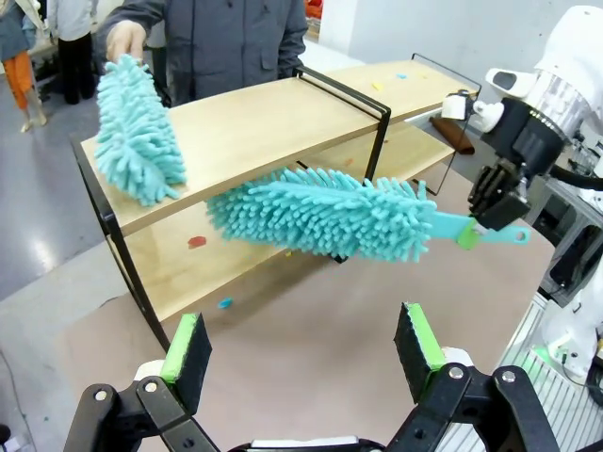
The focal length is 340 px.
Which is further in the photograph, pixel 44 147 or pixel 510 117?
pixel 44 147

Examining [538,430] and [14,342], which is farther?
[14,342]

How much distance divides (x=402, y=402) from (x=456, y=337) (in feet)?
0.625

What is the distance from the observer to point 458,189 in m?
0.980

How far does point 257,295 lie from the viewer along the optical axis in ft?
2.163

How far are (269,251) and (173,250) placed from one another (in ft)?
0.496

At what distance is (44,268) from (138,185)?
1873mm

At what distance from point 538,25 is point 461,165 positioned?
1.521m

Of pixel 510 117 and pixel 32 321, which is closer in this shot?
pixel 510 117

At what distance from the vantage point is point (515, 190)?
0.990ft

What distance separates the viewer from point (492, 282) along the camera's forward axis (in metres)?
0.736

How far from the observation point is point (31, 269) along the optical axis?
156.8 centimetres

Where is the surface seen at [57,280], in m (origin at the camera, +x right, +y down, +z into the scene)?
(-1.317, 0.265, 1.500)

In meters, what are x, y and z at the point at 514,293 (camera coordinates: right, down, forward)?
(0.526, 0.153, 0.719)

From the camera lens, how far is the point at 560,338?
0.711 meters

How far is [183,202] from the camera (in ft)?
1.112

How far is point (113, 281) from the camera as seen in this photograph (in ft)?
5.131
